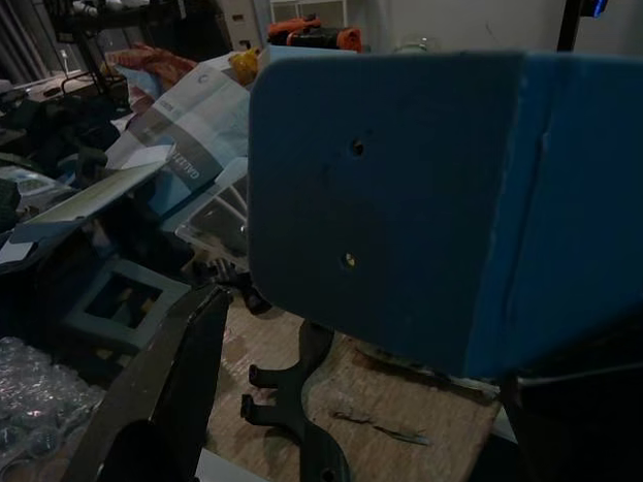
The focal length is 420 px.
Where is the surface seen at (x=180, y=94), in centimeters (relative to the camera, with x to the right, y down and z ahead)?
(-14.3, -14.9, 43.0)

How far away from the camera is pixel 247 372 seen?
21.9 centimetres

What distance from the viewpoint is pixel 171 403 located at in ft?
0.23

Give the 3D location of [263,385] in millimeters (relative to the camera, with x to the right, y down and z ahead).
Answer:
(-28, 69, 203)

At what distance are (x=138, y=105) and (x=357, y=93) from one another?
49.8 cm

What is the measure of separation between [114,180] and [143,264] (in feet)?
0.23

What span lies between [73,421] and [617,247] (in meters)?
0.20

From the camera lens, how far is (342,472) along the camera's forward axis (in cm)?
16.6

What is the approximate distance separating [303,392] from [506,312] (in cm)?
15.9

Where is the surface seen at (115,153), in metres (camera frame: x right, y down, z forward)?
(-0.203, -0.086, 0.417)

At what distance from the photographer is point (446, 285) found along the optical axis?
62mm

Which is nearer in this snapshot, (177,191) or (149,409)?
(149,409)

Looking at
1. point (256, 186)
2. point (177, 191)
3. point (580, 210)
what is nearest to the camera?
point (580, 210)

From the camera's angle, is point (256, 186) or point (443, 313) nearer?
point (443, 313)

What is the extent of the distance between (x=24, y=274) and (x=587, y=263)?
0.850 ft

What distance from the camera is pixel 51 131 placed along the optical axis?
1.444 feet

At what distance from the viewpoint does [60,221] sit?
8.49 inches

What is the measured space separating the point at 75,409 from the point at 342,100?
0.18 metres

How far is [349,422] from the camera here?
0.19 meters

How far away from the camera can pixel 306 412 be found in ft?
0.64

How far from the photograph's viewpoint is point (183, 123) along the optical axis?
40.3 cm

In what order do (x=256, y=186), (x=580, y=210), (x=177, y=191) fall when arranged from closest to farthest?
(x=580, y=210) → (x=256, y=186) → (x=177, y=191)

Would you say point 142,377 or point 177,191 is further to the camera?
point 177,191
